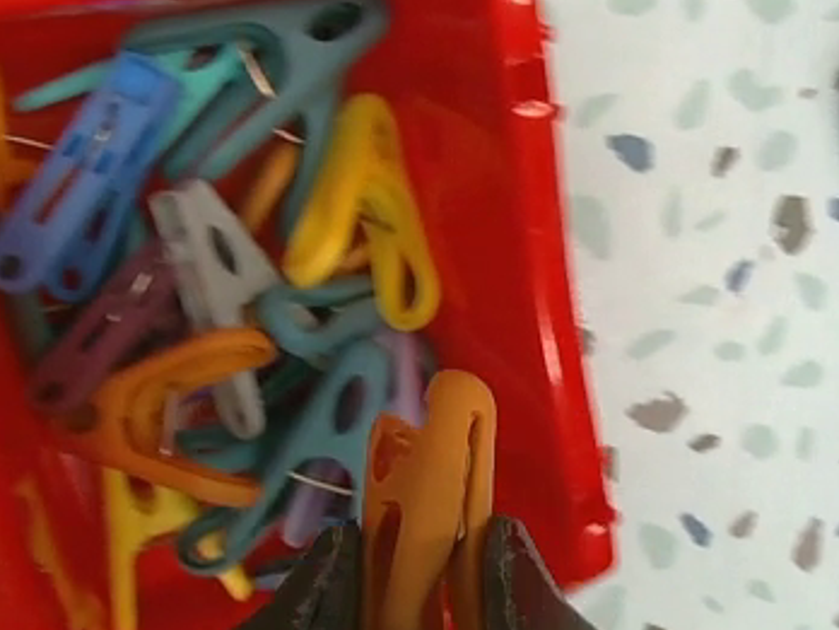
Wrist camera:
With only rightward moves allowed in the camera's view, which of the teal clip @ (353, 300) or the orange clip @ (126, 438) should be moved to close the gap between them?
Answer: the orange clip
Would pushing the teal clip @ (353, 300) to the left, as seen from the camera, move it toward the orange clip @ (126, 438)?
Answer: yes
